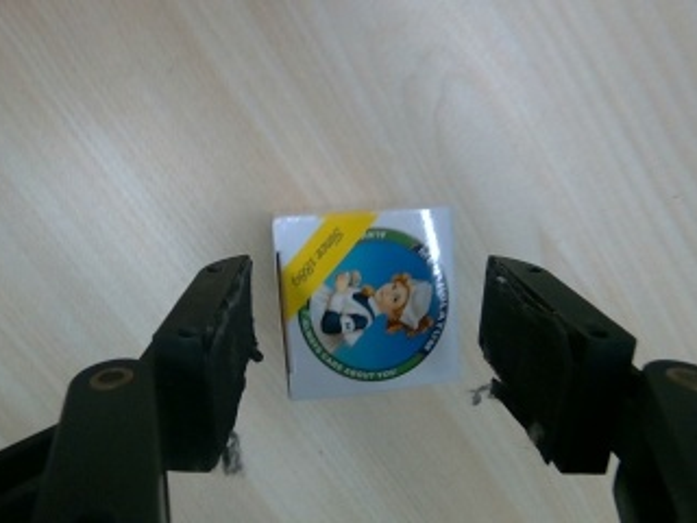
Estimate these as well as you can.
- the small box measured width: 1.7 inches
